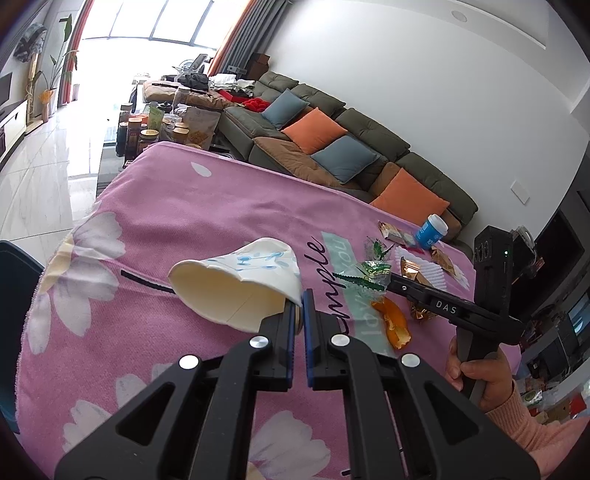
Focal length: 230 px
quick q: the point at x=420, y=115 farther from cam than the point at x=315, y=261? Write 1 for yes and 0 for no. 1
So is the pink counter at x=166, y=218 further from the camera than 0.1 m, would you say? Write 1 for yes and 0 for no. 1
From this vantage point, how far off is the point at x=307, y=96? Reply in plain English. Roughly 2.009 m.
Need depth of the point at x=384, y=180 from the camera. Reply in plain English. The point at x=384, y=180 sits about 1.532 m away.
Estimate depth: the point at x=387, y=89. Reply in plain English. About 1.643 m from the camera.
